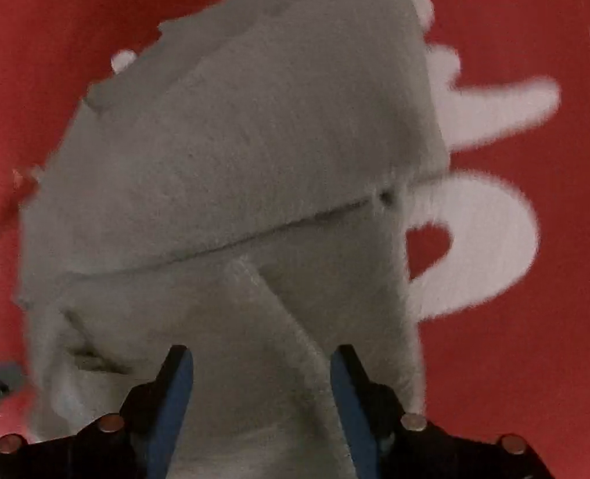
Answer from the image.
From where this photo was taken, how far away is the surface at column 215, row 278 (cm)? Reply in plain English.
=> Roughly 18.8cm from the viewpoint.
Would you say the surface at column 292, row 186 or the surface at column 403, row 229 is farther from the camera? Reply in plain English.
=> The surface at column 292, row 186 lies farther out.
Which is further off, the surface at column 198, row 400 or the surface at column 503, row 218? Reply in plain English.
=> The more distant is the surface at column 198, row 400.
What's the camera depth reading for the surface at column 240, row 262 (cm)? Reply in plain English.
=> That's 18.0cm.
Could you estimate how far the surface at column 521, row 355 is from the camera (cm)? Reply in plain English.
=> The surface at column 521, row 355 sits about 12.6cm away.
Work out how far the surface at column 292, row 186 is from the surface at column 198, row 400. Report lengths in cm. Reply in plain English.
=> My estimate is 12.5cm.
